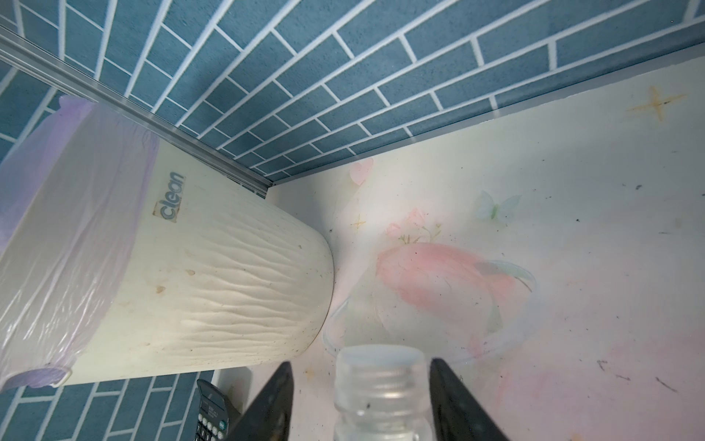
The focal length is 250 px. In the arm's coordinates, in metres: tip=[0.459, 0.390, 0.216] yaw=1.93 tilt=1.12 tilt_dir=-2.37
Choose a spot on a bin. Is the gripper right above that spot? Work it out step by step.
Bin: pixel (213, 290)
Going straight down, the gripper lands at: (492, 375)
Error right in the picture ≈ -0.198 m
Error up in the picture ≈ 0.070 m
Picture right, in the arm's axes = (cos(yaw), sin(yaw)) = (cos(1.93), sin(1.93)) = (-0.352, 0.936)
Picture up, in the arm's axes = (-sin(yaw), cos(yaw)) = (-0.936, -0.352)
Move = error right × picture right + error up × picture up = -0.198 × (-0.352, 0.936) + 0.070 × (-0.936, -0.352) = (0.004, -0.210) m
Goal = tip + move = (0.459, 0.390) + (0.004, -0.210) = (0.463, 0.180) m
Distance to move = √(0.004² + (-0.210)²) = 0.210 m
Lined up (within 0.02 m)? 0.210 ≥ 0.02, so no
